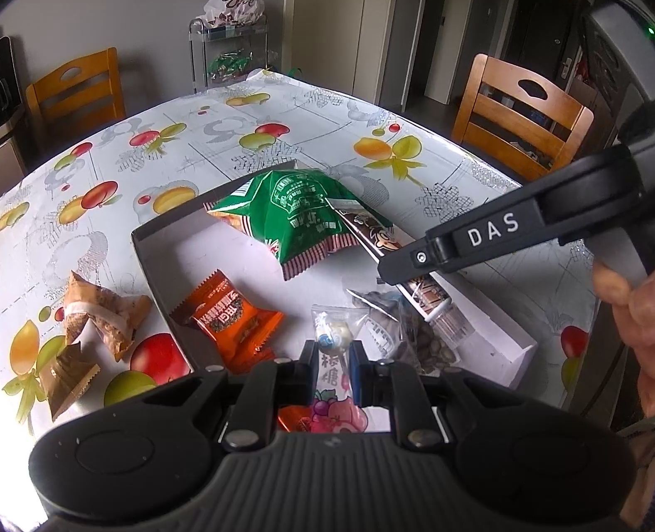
How far away from the viewer does the spot at pixel <291, 189> sit? In centimetres, please. Just the number.
21.7
Please tell me whether the spot at pixel <198, 182> or the spot at pixel <130, 352> is farther from the camera.
spot at pixel <198, 182>
Is it the case that the spot at pixel <153, 163> is closer to the camera than the spot at pixel <478, 328>?
no
Is the distance from the camera to the spot at pixel <307, 11> greater than the distance to the spot at pixel <77, 302>?
yes
